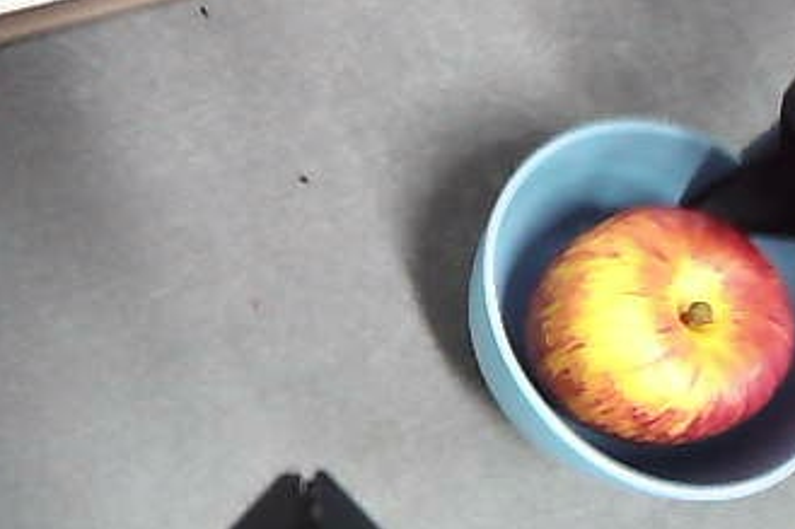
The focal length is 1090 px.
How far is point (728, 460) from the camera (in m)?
0.33
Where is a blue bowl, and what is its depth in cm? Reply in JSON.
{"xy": [600, 170], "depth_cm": 35.5}
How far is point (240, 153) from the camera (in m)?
0.38
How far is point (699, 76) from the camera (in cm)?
43.1
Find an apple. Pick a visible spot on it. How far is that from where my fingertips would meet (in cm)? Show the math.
Where the fingertips would meet: pixel (302, 508), depth ≈ 13.3 cm
Apple: pixel (663, 315), depth ≈ 32.0 cm
Forward = object depth - fingertip depth = 32.0 - 13.3 = 18.7 cm
Right of the fingertips ≈ 10.5 cm
Down from the fingertips ≈ -1.8 cm
Straight-line distance = sqrt(forward^2 + right^2 + down^2) = sqrt(18.7^2 + 10.5^2 + (-1.8)^2) = 21.5 cm
